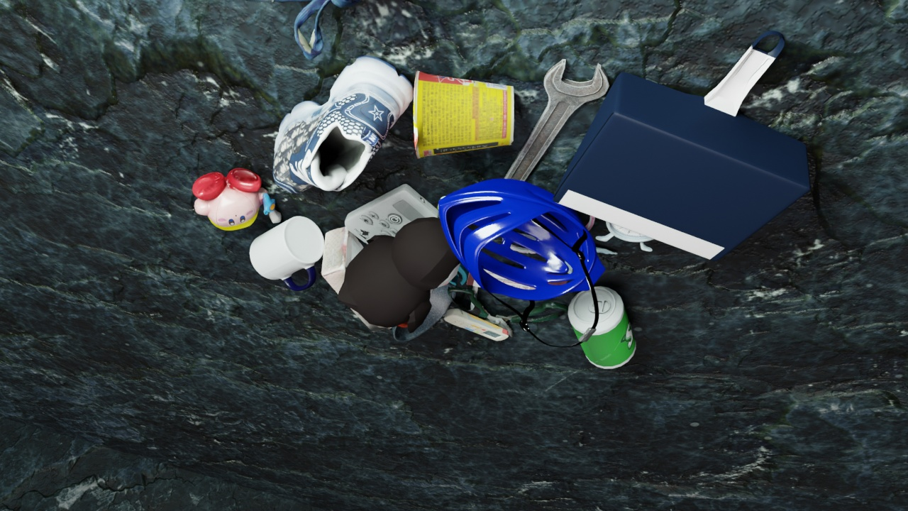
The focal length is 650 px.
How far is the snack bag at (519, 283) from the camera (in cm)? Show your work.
Edge pixels: (485, 274), (565, 281)
Actual size across the view: about 13.0 cm
Size in the image = sqrt((565 - 485)^2 + (281 - 274)^2) = 80 px
Depth = focal length * actual size / size in the image = 650 * 13.0 / 80 = 105.6 cm
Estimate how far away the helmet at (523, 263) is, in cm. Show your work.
Edge pixels: (444, 196), (591, 339)
Actual size across the view: about 26.1 cm
Size in the image = sqrt((591 - 444)^2 + (339 - 196)^2) = 205 px
Depth = focal length * actual size / size in the image = 650 * 26.1 / 205 = 82.8 cm
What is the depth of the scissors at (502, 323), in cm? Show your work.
Edge pixels: (449, 293), (566, 311)
Actual size across the view: about 20.6 cm
Size in the image = sqrt((566 - 449)^2 + (311 - 293)^2) = 118 px
Depth = focal length * actual size / size in the image = 650 * 20.6 / 118 = 113.5 cm
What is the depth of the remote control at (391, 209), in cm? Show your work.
Edge pixels: (348, 231), (424, 198)
Actual size across the view: about 12.7 cm
Size in the image = sqrt((424 - 348)^2 + (231 - 198)^2) = 83 px
Depth = focal length * actual size / size in the image = 650 * 12.7 / 83 = 99.5 cm
